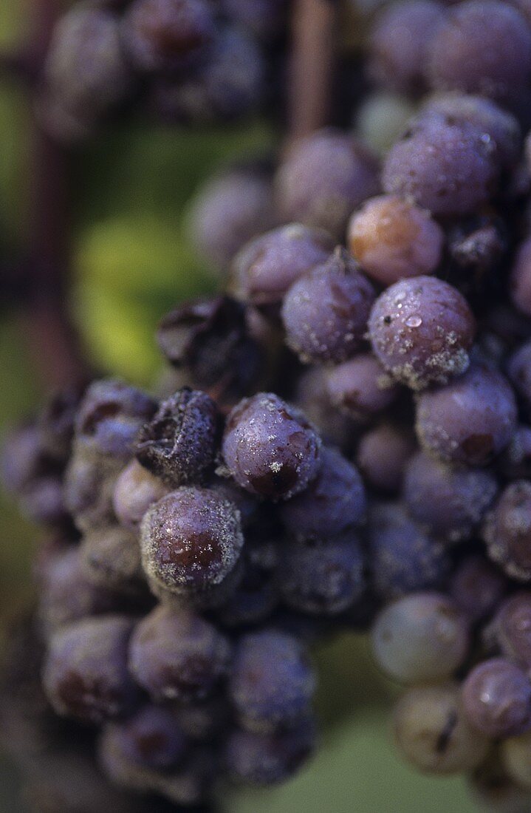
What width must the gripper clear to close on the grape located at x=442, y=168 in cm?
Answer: 1.4 cm
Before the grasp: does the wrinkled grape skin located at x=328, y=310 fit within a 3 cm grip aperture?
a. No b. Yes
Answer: b
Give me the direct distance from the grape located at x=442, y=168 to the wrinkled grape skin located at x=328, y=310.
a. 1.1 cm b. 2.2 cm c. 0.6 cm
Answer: b
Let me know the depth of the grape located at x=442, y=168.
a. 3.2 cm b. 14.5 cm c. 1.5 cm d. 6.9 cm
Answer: b
